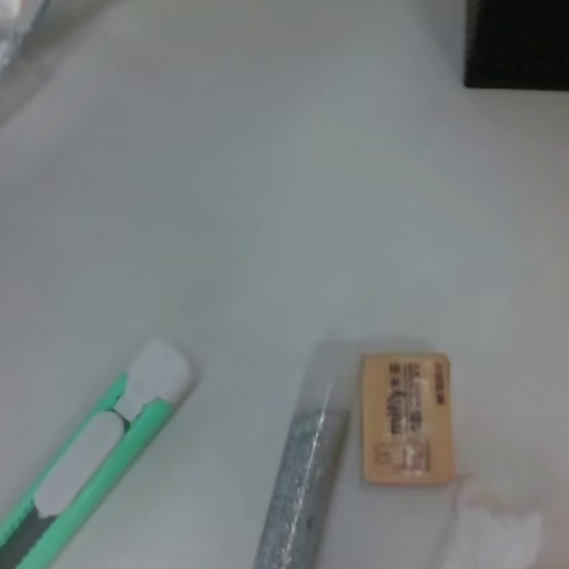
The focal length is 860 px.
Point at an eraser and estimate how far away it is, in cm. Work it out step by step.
Location: (408, 418)
Opposite edges: (405, 353), (408, 484)
Size in the image = √((408 - 405)² + (484 - 353)²) = 131 px
Real size ≈ 3.2 cm
Depth = focal length × real size / size in the image = 860 × 3.2 / 131 = 21.0 cm
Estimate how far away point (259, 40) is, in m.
0.26
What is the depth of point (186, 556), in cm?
21.5
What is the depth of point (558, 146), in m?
0.25
